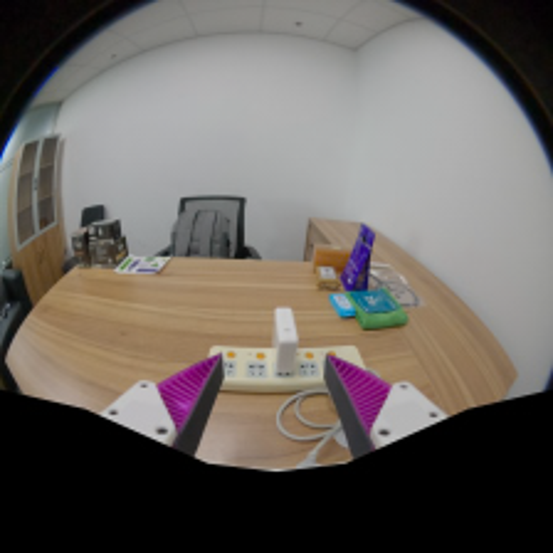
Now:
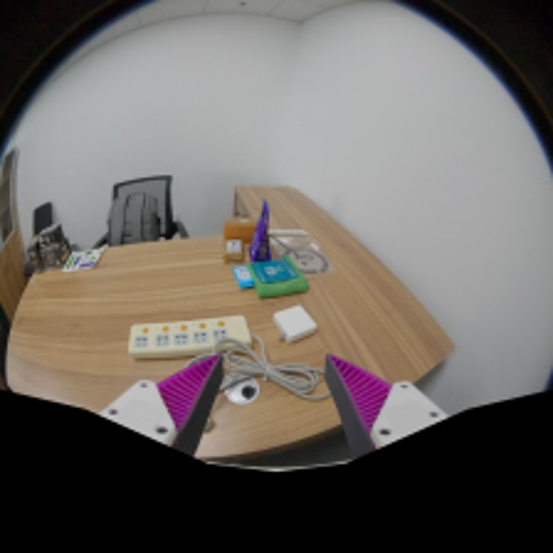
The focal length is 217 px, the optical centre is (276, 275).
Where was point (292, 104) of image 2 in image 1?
[361, 138]
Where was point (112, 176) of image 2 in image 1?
[176, 192]
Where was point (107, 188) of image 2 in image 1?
[172, 203]
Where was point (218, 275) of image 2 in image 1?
[312, 301]
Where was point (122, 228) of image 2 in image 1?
[188, 243]
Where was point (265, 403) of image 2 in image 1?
hidden
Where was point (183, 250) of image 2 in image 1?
[267, 271]
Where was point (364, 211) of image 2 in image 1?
[442, 246]
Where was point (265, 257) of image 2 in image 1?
[362, 287]
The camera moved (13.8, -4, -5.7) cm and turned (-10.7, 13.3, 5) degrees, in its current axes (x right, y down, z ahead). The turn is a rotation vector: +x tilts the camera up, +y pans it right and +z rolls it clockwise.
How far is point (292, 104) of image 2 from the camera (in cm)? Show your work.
Same point in image 1: (361, 138)
Lens distortion: too large to triangulate
Depth ≈ 133.1 cm
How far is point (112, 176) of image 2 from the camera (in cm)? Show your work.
Same point in image 1: (176, 192)
Lens distortion: too large to triangulate
Depth ≈ 123.7 cm
